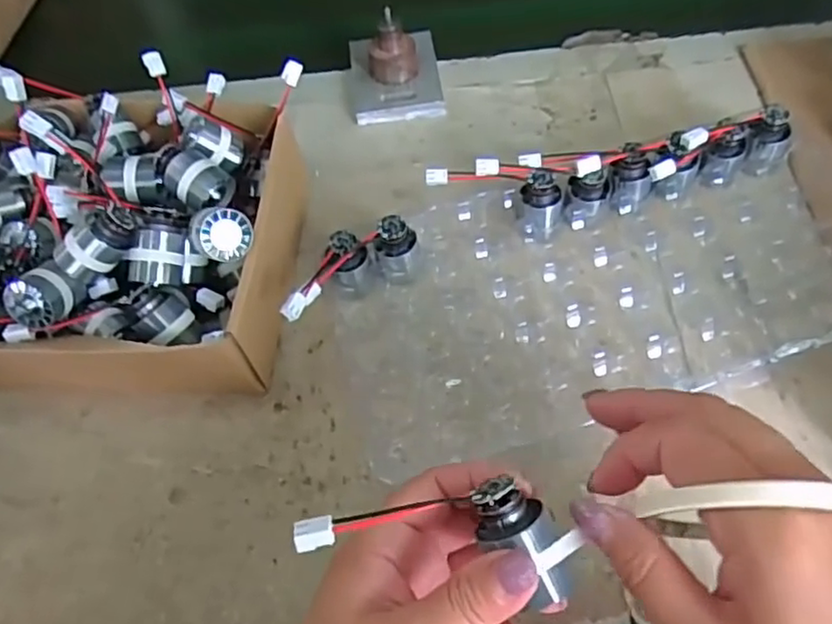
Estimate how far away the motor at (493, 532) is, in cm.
23.7
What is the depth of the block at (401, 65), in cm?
52.2
